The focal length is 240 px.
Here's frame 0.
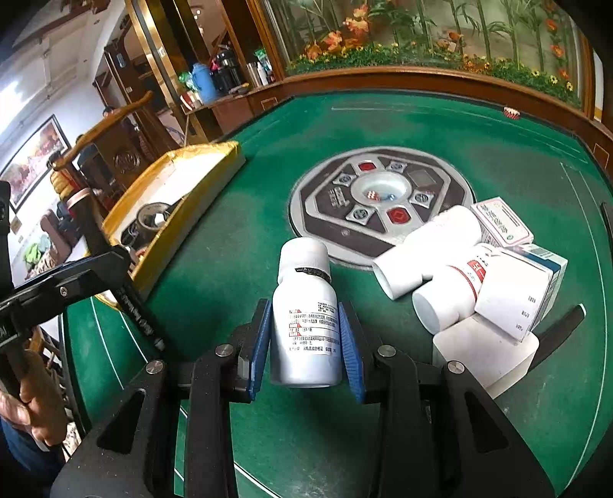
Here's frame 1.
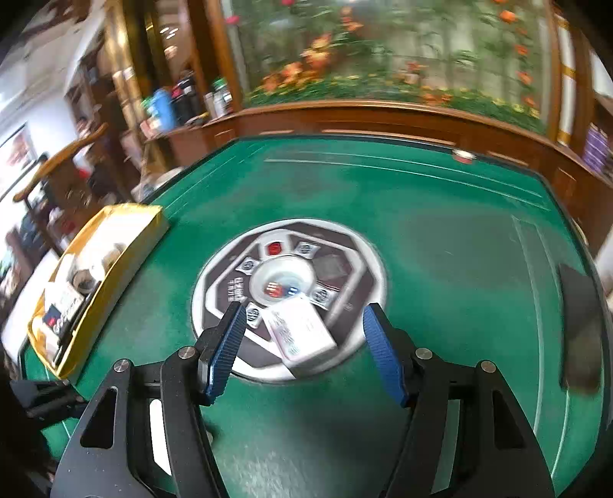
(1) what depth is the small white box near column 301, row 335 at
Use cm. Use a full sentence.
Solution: The camera is separated from the small white box near column 301, row 335 by 14.9 cm.
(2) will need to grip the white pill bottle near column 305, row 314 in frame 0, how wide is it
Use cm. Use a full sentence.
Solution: The white pill bottle near column 305, row 314 in frame 0 has a width of 3.0 cm.
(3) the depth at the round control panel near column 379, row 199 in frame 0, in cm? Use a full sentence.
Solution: Along the camera's viewing axis, the round control panel near column 379, row 199 in frame 0 is 22.0 cm out.
